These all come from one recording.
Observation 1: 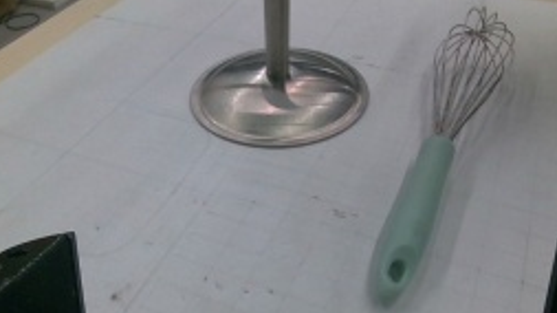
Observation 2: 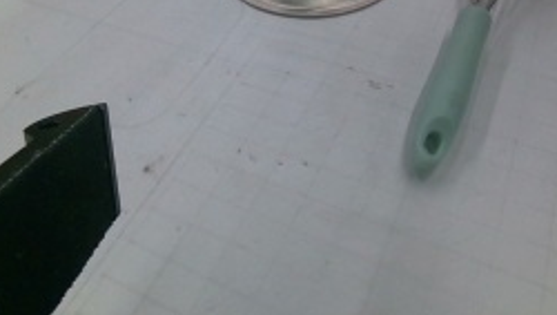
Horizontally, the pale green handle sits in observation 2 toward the right.
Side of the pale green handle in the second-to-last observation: right.
